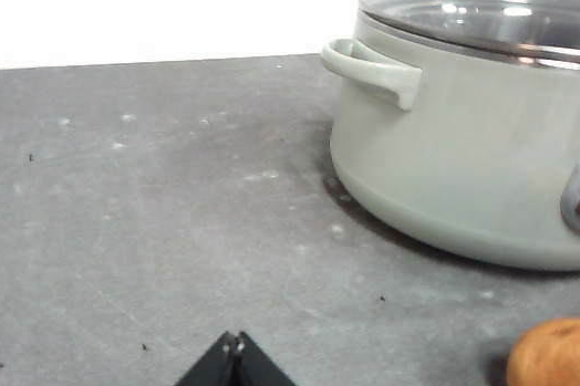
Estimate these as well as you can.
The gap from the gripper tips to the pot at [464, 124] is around 8 inches.
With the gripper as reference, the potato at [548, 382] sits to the right.
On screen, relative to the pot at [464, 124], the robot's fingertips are lower.
